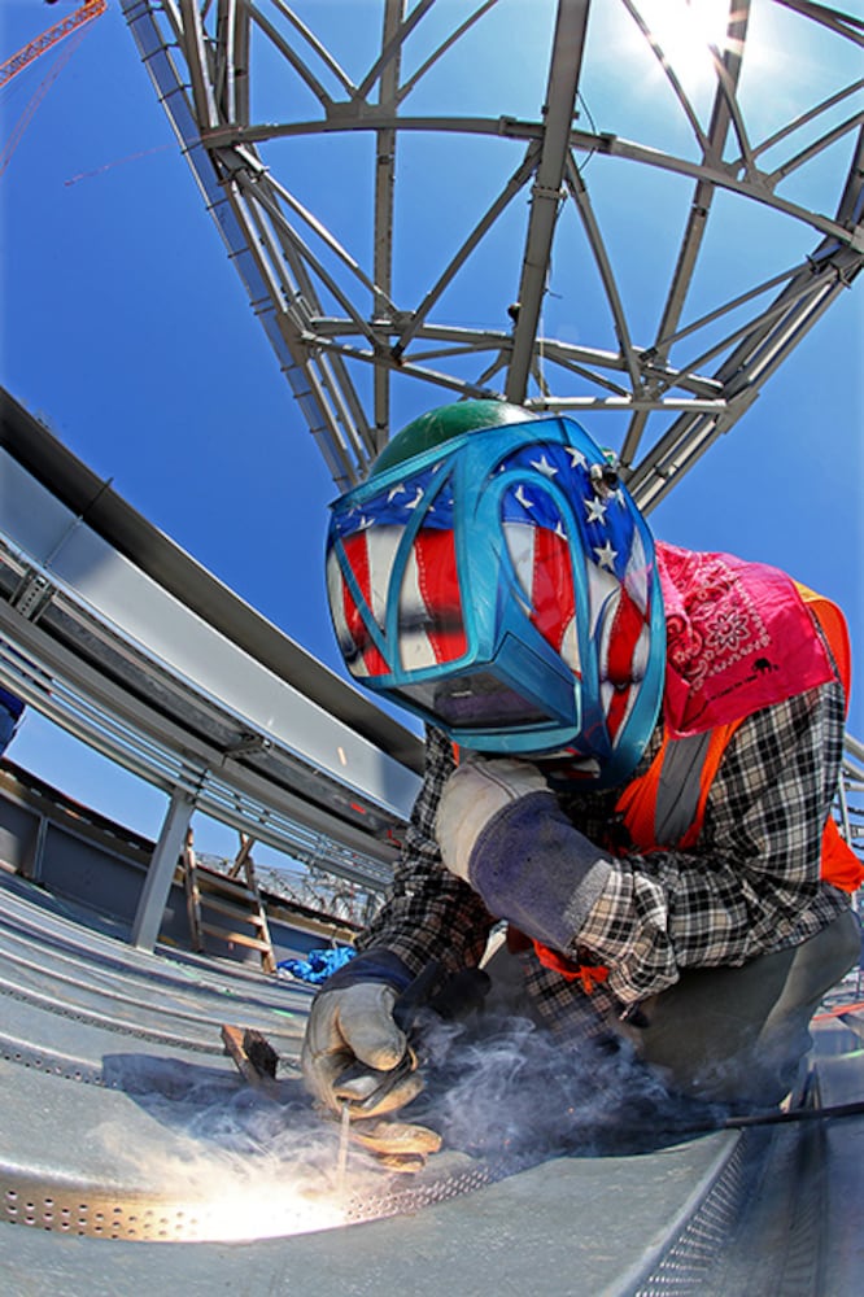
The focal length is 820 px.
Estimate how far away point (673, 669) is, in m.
0.87
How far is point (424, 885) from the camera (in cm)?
107.7
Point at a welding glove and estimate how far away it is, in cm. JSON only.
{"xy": [365, 1057], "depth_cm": 79.4}
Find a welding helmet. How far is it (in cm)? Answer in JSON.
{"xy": [504, 588], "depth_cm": 74.6}
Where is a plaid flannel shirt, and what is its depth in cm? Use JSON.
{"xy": [654, 889], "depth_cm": 76.2}
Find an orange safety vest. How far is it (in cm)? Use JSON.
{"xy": [690, 785], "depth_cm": 87.6}
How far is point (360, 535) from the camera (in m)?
0.81
